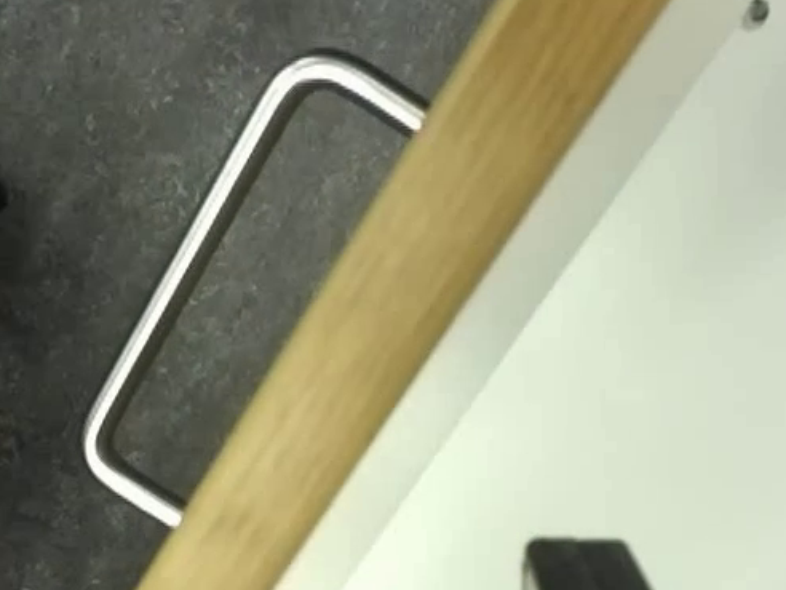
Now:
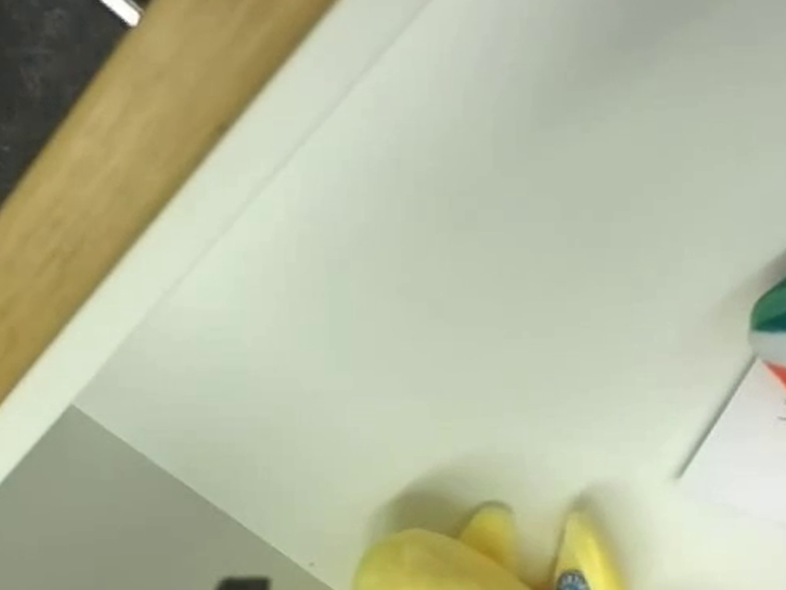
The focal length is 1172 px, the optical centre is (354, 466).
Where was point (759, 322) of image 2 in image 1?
out of view
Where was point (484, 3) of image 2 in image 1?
[481, 452]
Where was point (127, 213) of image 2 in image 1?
out of view
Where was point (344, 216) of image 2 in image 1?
out of view
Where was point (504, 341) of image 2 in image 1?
out of view
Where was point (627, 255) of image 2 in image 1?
out of view
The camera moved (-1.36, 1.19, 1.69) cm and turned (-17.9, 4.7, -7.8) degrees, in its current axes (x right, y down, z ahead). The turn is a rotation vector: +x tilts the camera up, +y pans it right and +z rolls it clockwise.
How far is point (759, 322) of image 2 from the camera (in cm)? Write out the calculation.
Same point in image 1: out of view, so can't triangulate
Depth by eye ≈ 25.9 cm
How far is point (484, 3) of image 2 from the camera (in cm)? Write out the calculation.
Same point in image 1: (481, 452)
Lens distortion: small
Corrected for the turn = (481, 452) rotated by (17.9, -4.7, 7.8) degrees = (415, 86)
Parallax in y = 86 - 3 = 83 px
Pixels from centre = 86 - 466 = -380 px
Depth = (focal length * move down - pixels from centre * move ahead) / parallax = (1172 * 1.19 - (-380) * 1.69) / 83 = (1394.68 - (-642.2)) / 83 = 2036.88 / 83 = 24.5 cm
